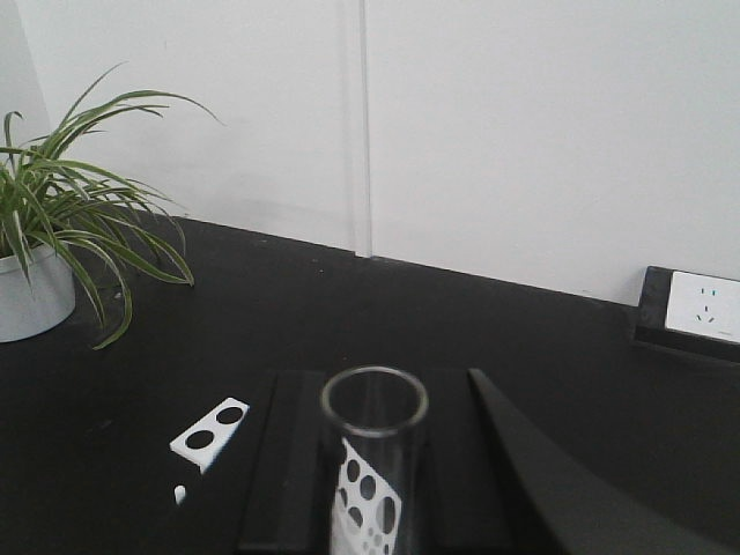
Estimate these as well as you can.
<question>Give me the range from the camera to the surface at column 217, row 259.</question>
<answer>It's 38.8 inches away.</answer>
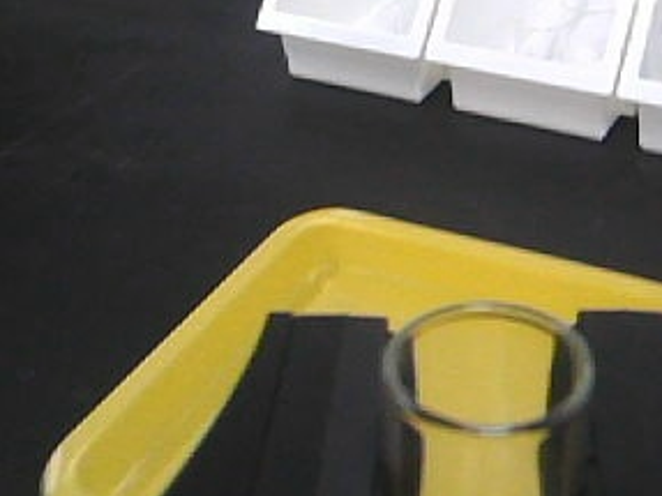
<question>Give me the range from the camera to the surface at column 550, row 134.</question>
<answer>It's 34.3 inches away.</answer>
